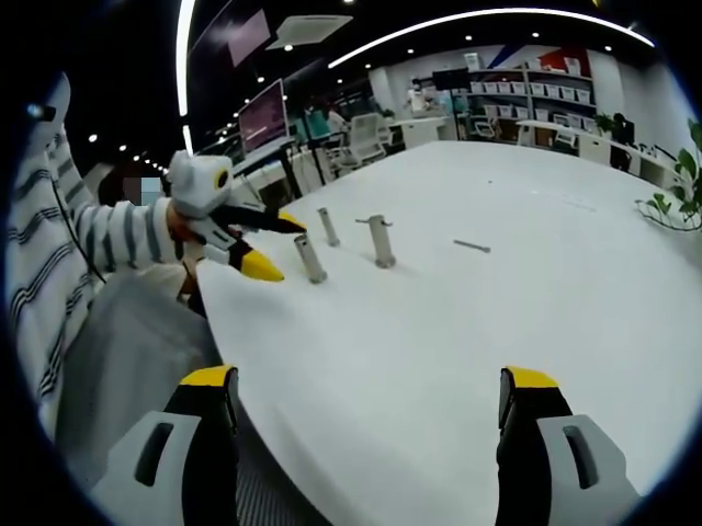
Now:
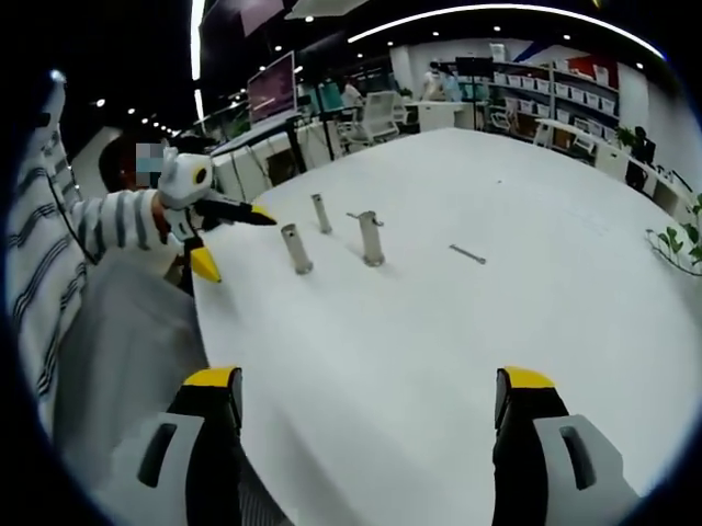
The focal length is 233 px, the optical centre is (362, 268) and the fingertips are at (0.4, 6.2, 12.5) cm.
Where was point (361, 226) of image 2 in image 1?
[371, 229]
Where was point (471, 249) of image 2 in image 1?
[474, 240]
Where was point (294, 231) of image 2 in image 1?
[307, 240]
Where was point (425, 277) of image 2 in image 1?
[435, 271]
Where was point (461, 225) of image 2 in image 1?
[461, 222]
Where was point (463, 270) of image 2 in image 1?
[469, 263]
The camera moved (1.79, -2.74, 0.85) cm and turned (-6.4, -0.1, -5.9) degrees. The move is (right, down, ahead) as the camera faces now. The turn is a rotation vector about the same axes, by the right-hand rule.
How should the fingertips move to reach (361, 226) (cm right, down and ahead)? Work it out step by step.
In image 1: (371, 229)
Lens distortion: small
Without the rotation = (371, 229) rotated by (6.4, 0.1, 5.9) degrees = (377, 203)
Disparity in y = 203 − 226 = -23 px
Pixels from centre = 203 − 268 = -65 px
Depth = (focal length × move down − pixels from centre × move ahead) ÷ disparity = (233 × (-2.74) − (-65) × 0.85) ÷ (-23) = (-638.42 − (-55.25)) ÷ (-23) = -583.17 ÷ (-23) = 25.4 cm
Right of the camera = (x − centre x) × depth ÷ focal length = (361 − 362) × 25.4 ÷ 233 = -0.1 cm
Down from the camera = (y − centre y) × depth ÷ focal length = (226 − 268) × 25.4 ÷ 233 = -4.6 cm
From the fingertips = (right, down, depth) − fingertips = (-0.1, -4.6, 25.4) − (0.4, 6.2, 12.5) = (-0.5, -10.8, 12.9) cm
If I closed now, would that point be between the fingertips? no
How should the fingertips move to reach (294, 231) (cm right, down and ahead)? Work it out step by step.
In image 1: (307, 240)
Lens distortion: small
Without the rotation = (307, 240) rotated by (6.4, 0.1, 5.9) degrees = (311, 208)
Disparity in y = 208 − 231 = -23 px
Pixels from centre = 208 − 268 = -60 px
Depth = (focal length × move down − pixels from centre × move ahead) ÷ disparity = (233 × (-2.74) − (-60) × 0.85) ÷ (-23) = (-638.42 − (-51)) ÷ (-23) = -587.42 ÷ (-23) = 25.5 cm
Right of the camera ≈ -7.7 cm
Down from the camera ≈ -4.1 cm
From the fingertips = (right, down, depth) − fingertips = (-7.7, -4.1, 25.5) − (0.4, 6.2, 12.5) = (-8.1, -10.3, 13.0) cm
If I closed now, would that point be between the fingertips? no
